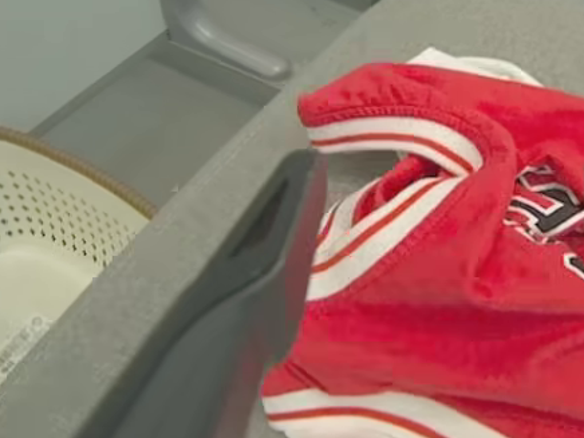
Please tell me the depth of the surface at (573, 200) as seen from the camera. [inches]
About 10.4 in from the camera.
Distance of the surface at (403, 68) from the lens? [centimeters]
Roughly 31.2 cm.
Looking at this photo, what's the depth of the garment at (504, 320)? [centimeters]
21.2 cm.
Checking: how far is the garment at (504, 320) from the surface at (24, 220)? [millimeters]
Around 624 mm, point to point.
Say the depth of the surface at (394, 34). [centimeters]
Approximately 42.3 cm.
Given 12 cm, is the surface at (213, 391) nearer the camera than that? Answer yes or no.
yes
